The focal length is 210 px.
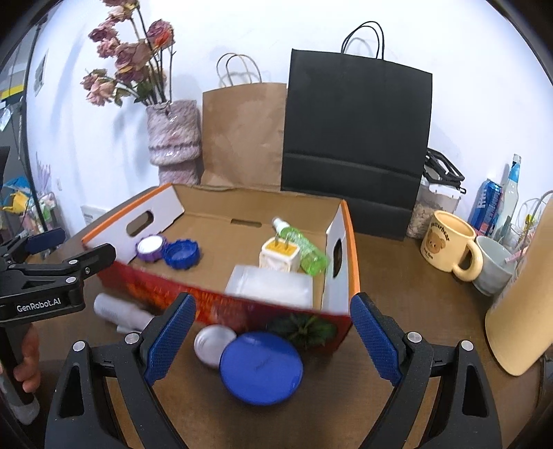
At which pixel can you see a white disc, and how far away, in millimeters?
[212,343], 168 millimeters

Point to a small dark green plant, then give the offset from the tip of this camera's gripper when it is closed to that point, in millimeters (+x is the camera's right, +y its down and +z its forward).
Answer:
[304, 329], offset (24, 40, 27)

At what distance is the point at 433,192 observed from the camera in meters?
0.300

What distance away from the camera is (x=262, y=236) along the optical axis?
0.349 meters

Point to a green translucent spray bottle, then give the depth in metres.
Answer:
(311, 258), 0.261 metres

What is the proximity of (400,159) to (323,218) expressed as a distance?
17.2 centimetres

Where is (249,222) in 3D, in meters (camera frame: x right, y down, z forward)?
(-0.044, -0.021, 0.387)

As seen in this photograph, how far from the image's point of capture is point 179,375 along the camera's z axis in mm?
147

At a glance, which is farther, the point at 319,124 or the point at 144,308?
the point at 319,124

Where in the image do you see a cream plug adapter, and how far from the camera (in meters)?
[280,255], 0.229 meters

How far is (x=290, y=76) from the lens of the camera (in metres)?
0.287

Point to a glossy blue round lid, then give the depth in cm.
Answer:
(261,368), 14.0 cm

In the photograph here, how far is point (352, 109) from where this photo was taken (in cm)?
28.5

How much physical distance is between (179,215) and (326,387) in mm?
386

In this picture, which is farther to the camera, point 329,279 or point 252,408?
point 329,279

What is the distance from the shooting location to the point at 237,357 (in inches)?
5.66

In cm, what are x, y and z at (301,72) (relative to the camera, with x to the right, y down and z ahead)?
(4.7, -26.9, 27.7)

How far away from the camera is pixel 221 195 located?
0.369 m

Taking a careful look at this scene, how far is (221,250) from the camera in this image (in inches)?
12.36

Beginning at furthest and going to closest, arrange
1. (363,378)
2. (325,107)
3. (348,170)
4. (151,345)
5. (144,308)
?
(348,170) > (325,107) > (144,308) > (363,378) > (151,345)

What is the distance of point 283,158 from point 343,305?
27.6cm

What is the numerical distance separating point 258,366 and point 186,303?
0.283 feet

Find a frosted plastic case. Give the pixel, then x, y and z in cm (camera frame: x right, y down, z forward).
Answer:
(272, 284), at (-0.1, 4.9, 20.2)
